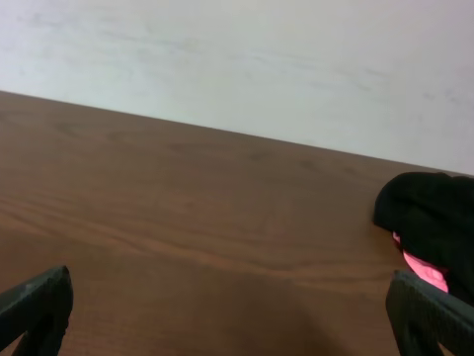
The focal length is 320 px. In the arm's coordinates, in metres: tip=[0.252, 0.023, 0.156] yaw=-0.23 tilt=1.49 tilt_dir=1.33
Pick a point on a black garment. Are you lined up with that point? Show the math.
Black garment: pixel (469, 228)
Spot straight below the gripper: below the picture
Error right in the picture: about 0.289 m
Error up in the picture: about 0.226 m
Picture right, in the arm's axes = (cos(yaw), sin(yaw)) = (cos(-0.23), sin(-0.23)) = (0.974, -0.228)
Picture up, in the arm's axes = (-sin(yaw), cos(yaw)) = (0.228, 0.974)
Move = error right * picture right + error up * picture up = 0.289 * (0.974, -0.228) + 0.226 * (0.228, 0.974) = (0.333, 0.154) m
New position = tip + move = (0.252, 0.023) + (0.333, 0.154) = (0.585, 0.177) m
Distance to move = sqrt(0.333^2 + 0.154^2) = 0.367 m
Lined up (within 0.02 m)? 0.367 >= 0.02, so no
